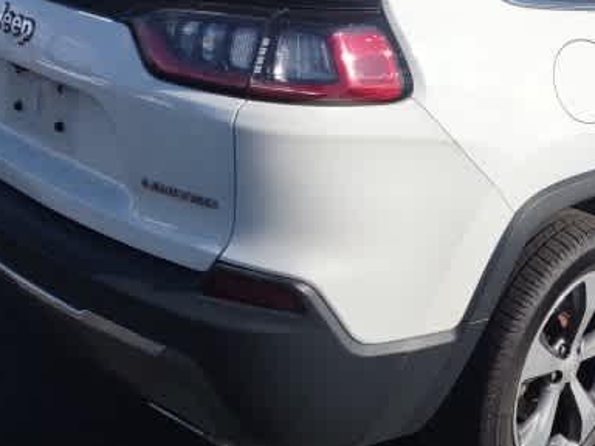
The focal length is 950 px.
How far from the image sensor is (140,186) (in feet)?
7.04

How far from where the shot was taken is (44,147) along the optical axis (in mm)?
2413

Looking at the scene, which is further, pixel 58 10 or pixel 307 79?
pixel 58 10

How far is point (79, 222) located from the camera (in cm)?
229

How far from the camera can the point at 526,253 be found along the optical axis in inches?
90.7

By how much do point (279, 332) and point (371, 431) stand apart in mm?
390

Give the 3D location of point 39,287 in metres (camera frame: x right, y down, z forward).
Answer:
(-0.60, 0.15, 2.36)

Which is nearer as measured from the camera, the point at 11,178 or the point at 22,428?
the point at 11,178

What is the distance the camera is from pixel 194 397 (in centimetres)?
214

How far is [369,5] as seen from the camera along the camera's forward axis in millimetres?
1967

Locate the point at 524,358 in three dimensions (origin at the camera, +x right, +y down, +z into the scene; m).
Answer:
(0.56, 0.34, 2.34)

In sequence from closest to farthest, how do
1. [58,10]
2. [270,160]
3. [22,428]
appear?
[270,160], [58,10], [22,428]

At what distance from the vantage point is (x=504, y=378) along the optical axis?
2.30 metres

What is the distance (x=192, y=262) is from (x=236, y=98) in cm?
36

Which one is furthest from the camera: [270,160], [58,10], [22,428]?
[22,428]

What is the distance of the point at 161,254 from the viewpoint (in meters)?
2.12

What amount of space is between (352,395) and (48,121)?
983mm

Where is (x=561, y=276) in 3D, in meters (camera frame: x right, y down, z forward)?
(0.65, 0.13, 2.32)

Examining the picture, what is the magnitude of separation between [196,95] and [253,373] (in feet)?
1.93

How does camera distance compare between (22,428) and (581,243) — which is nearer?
(581,243)

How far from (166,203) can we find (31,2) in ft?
2.20

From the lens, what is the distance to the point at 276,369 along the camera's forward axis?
2.03 meters

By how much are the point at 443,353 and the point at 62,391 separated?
144 cm
